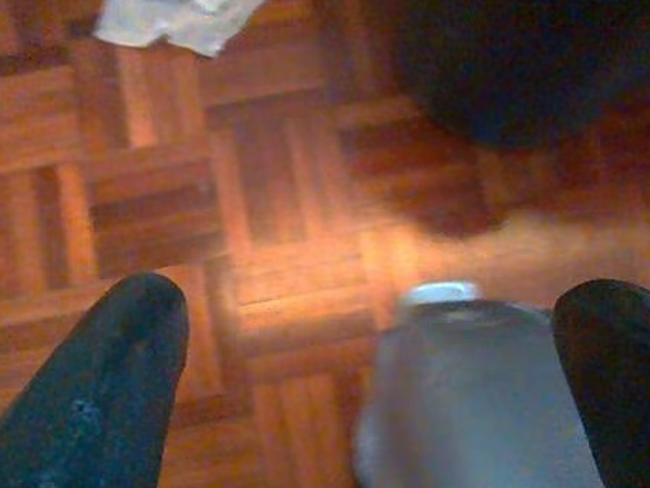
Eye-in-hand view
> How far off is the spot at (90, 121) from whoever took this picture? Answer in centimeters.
Around 64.8 cm.
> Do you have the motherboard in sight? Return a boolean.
False
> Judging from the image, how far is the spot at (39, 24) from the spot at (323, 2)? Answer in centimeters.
Around 32.3 cm.
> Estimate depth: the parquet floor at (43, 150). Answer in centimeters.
Around 64.5 cm.
